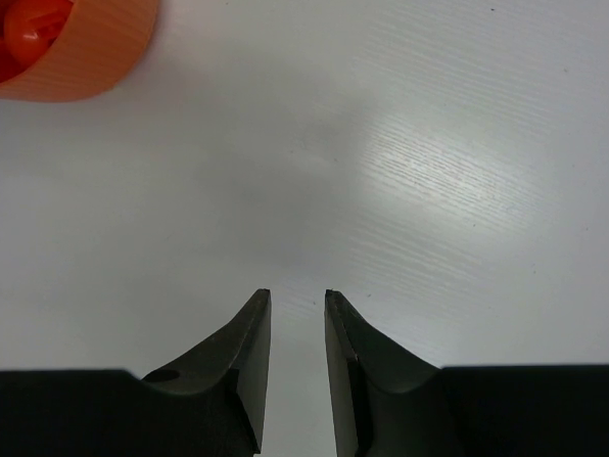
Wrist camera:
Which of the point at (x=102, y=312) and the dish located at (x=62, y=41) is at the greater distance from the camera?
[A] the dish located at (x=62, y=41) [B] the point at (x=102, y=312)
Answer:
B
